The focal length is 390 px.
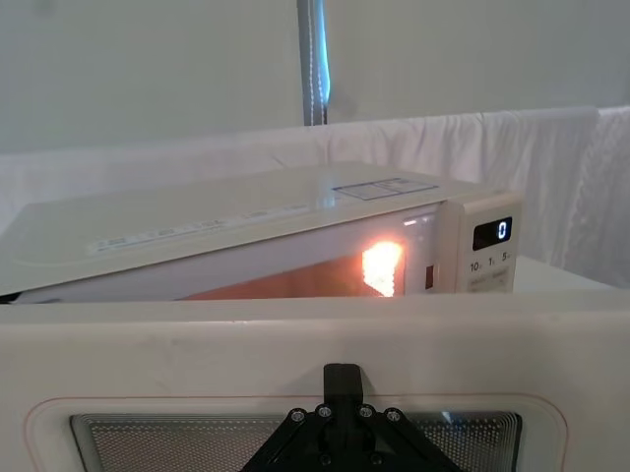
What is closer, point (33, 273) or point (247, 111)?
point (33, 273)

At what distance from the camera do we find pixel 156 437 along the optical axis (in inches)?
7.17

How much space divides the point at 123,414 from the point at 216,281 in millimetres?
94

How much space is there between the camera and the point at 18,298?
0.669 ft

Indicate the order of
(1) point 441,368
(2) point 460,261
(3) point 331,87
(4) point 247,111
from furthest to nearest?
(3) point 331,87, (4) point 247,111, (2) point 460,261, (1) point 441,368

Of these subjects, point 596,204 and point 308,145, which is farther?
point 596,204

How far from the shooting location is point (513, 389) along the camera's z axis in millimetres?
176

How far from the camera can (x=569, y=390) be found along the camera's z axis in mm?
176

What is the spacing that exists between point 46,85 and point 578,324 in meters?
0.823

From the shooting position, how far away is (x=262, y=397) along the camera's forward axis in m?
0.177

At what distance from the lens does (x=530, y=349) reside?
0.566 feet

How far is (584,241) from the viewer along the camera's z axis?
1.061 metres

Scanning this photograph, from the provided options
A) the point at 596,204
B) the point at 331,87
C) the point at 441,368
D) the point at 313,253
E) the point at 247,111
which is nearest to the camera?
the point at 441,368

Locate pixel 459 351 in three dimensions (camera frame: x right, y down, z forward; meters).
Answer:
(0.063, 0.051, 0.173)

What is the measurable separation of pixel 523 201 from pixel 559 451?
24.5cm

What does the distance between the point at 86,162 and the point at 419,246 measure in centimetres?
43.9

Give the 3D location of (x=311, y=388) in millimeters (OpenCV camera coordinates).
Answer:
(-3, 69, 176)

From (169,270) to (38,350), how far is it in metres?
0.077

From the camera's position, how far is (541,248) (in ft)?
3.236

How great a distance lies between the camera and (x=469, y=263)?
351mm

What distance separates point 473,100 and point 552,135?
0.256m

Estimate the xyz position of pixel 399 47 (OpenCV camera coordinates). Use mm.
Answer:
(198, -463, 946)

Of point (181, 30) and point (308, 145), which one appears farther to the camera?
point (181, 30)
